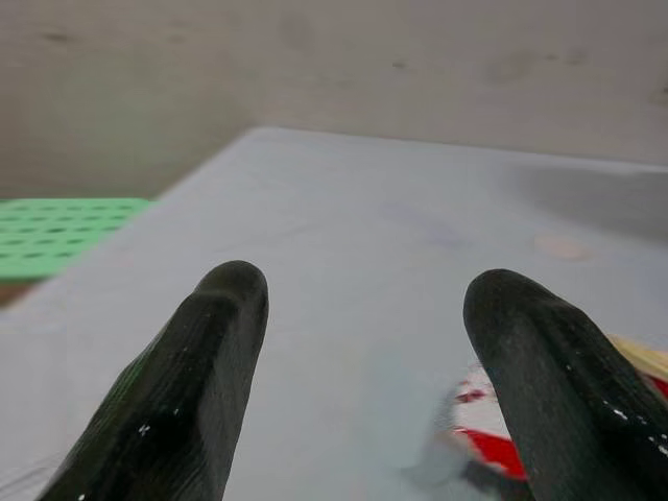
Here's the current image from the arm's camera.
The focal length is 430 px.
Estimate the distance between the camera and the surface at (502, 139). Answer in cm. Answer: 86.8
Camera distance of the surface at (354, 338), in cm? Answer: 26.1
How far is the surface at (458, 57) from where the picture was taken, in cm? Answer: 82.1
